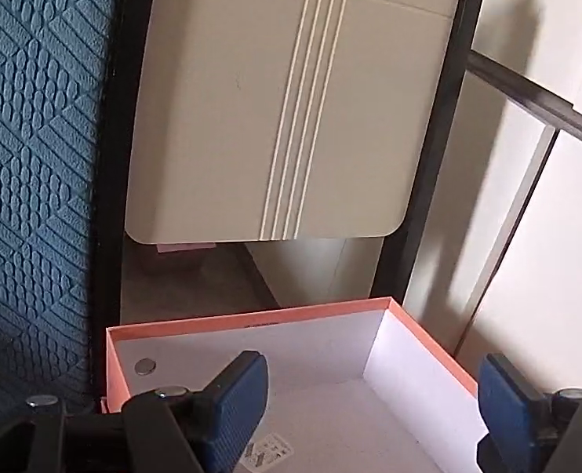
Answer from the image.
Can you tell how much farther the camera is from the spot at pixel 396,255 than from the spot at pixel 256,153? ~0.131 m
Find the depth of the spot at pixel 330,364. ~0.642 m
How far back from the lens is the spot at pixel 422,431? ~0.591 m
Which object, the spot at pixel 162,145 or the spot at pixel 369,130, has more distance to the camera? the spot at pixel 369,130
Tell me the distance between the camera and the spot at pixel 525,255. ~0.646 m
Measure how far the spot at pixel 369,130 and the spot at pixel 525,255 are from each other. ~0.248 m
